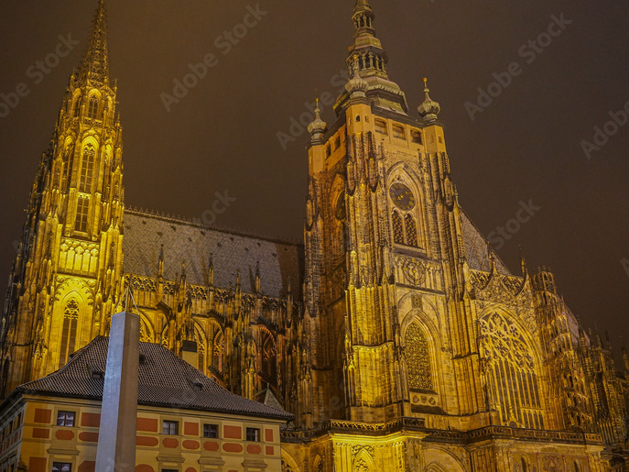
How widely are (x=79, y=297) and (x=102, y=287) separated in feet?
5.12

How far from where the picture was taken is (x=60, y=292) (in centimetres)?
3815

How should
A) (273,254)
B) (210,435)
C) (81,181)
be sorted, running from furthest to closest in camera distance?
(273,254) > (81,181) > (210,435)

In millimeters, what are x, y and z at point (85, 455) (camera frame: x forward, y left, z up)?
(22938, 8324, -8002)

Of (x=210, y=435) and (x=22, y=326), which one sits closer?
(x=210, y=435)

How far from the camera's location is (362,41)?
56765 mm

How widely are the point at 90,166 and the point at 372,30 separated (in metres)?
28.1

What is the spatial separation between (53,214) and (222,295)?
43.0 feet

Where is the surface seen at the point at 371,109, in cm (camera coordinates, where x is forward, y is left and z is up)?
(4853, -417, 937)

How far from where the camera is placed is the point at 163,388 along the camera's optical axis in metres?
26.4

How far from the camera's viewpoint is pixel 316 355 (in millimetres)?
44188

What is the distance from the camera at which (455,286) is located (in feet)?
149

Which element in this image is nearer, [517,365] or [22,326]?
[22,326]

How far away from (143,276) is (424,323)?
19814mm

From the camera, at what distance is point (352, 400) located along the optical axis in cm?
3941

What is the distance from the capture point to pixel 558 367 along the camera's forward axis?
45.7 metres

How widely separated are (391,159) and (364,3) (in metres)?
18.5

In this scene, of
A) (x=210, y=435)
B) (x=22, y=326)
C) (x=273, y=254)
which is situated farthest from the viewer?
(x=273, y=254)

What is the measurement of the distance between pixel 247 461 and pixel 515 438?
19849 mm

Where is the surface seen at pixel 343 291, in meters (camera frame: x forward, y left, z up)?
(44.55, -1.98, -3.83)

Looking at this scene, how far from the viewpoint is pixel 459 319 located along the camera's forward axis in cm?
4446

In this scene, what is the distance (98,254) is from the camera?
40.3 metres
